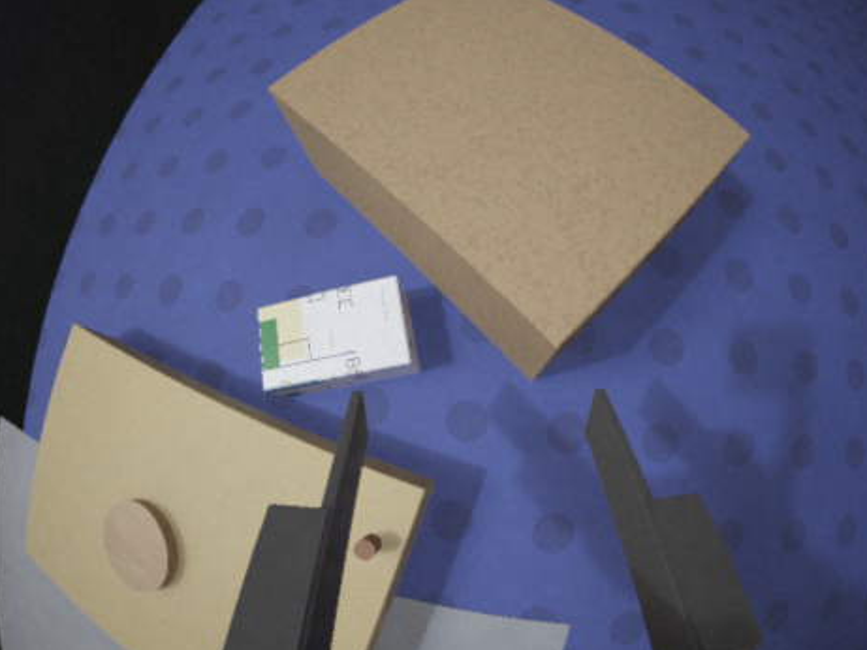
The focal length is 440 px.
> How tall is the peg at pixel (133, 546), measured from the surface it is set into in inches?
0.3 inches
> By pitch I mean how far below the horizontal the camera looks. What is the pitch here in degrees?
73°
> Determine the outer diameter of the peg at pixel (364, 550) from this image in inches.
0.3 inches
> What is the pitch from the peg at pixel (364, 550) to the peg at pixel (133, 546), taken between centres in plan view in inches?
4.4 inches
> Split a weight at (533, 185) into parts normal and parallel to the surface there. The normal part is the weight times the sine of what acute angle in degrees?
90°
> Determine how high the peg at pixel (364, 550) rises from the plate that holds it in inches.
0.4 inches
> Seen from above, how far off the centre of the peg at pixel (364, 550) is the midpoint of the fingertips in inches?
2.4 inches
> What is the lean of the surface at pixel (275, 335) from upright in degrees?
90°
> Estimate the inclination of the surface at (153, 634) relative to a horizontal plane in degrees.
0°
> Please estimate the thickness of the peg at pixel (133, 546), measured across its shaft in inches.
1.7 inches
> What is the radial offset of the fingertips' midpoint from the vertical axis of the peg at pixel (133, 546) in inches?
6.4 inches
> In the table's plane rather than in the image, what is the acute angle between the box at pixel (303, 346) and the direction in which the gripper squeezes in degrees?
10°
